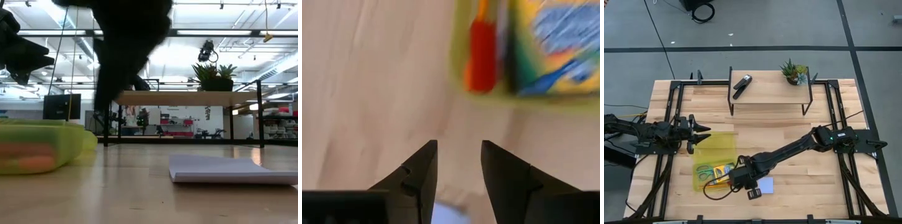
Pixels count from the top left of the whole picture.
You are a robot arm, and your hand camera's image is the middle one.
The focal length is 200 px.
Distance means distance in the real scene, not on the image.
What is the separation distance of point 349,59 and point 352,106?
0.037m

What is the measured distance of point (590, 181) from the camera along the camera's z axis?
0.154 metres

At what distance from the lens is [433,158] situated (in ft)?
0.270

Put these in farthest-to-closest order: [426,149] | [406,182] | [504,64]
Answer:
1. [504,64]
2. [426,149]
3. [406,182]

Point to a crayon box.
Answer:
[574, 50]

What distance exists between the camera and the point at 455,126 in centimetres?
15.7

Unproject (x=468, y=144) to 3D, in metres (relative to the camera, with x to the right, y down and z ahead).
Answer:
(0.014, 0.025, 0.157)

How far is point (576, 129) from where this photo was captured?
0.508ft

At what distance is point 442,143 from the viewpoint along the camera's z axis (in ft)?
0.517

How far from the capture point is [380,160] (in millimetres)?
159

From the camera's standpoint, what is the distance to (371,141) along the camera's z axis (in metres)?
0.159

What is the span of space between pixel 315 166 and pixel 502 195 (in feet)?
0.509

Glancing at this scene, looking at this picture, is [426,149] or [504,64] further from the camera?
[504,64]

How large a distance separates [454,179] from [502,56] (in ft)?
0.330

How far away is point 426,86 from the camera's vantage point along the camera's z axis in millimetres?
157

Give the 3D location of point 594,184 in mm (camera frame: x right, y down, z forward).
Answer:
(108, 55, 154)

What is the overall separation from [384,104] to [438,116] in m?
0.044

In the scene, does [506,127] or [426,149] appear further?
[506,127]
